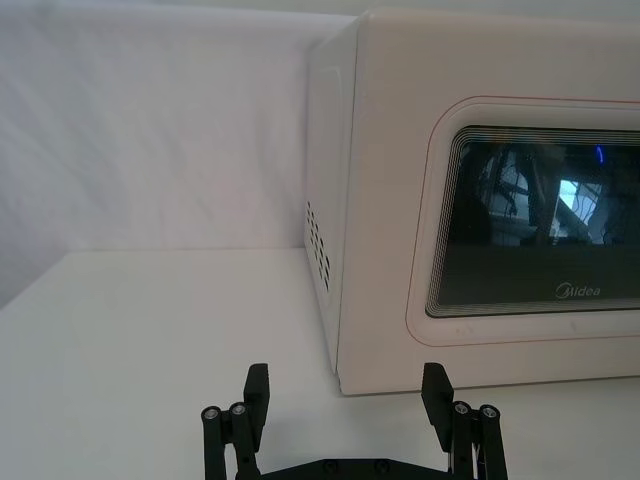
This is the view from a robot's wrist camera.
Q1. Of the point at (103, 312) and the point at (378, 279), is the latter farther from the camera?
A1. No

Q2. Of the point at (609, 20) and the point at (41, 172), is the latter farther from the camera?
A2. No

Q3. Of the point at (285, 349) and the point at (427, 176), is the latter farther from the camera?
A3. No

Q4. Is it more than 380 millimeters from the camera to the point at (415, 215)?
A4. No

Q5. Estimate the true distance between the point at (103, 312) and the point at (378, 279).
A5. Estimated: 295 millimeters.

